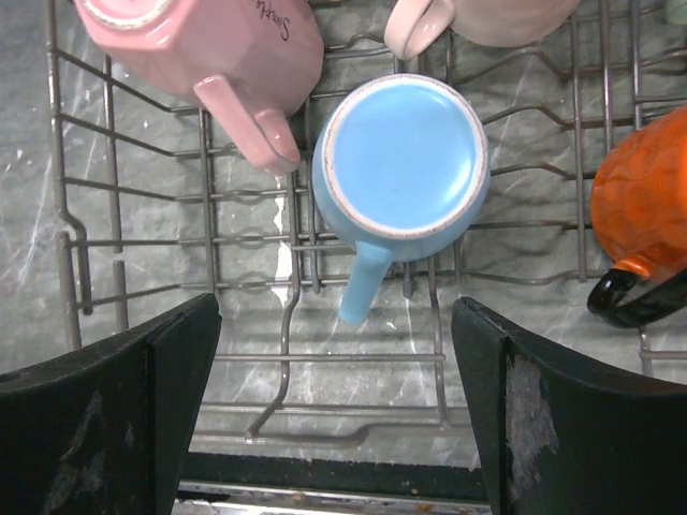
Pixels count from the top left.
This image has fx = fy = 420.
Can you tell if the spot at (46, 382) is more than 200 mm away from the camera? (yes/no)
no
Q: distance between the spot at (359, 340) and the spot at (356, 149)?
151 mm
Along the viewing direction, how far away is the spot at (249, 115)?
194 mm
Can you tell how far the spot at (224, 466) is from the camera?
289 mm
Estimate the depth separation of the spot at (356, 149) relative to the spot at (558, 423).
74 mm
